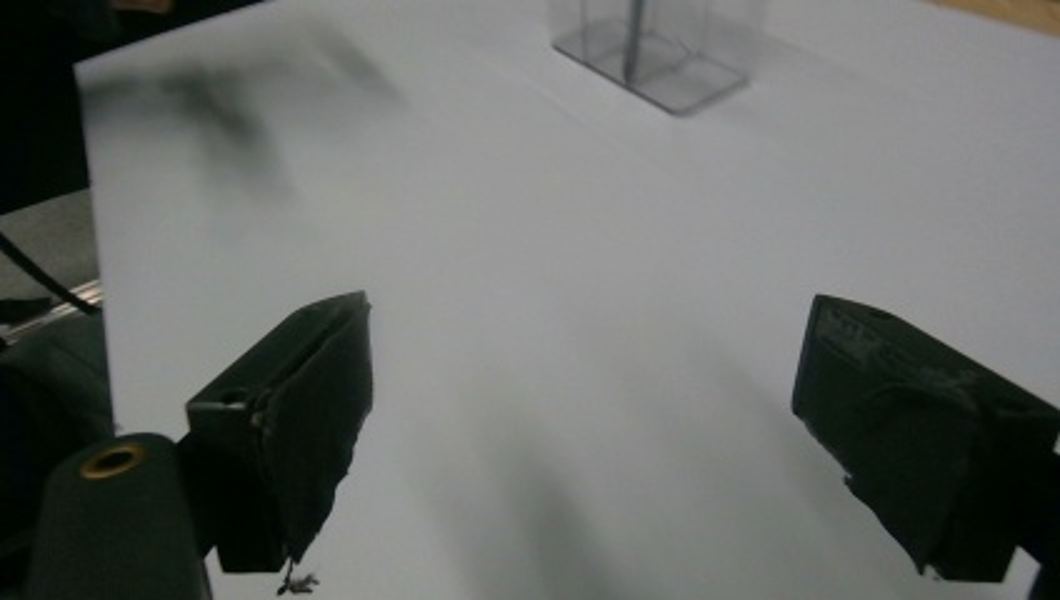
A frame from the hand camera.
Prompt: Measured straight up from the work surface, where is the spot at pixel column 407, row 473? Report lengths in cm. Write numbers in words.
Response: Zero centimetres

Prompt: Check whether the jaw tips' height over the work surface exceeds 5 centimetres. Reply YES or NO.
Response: YES

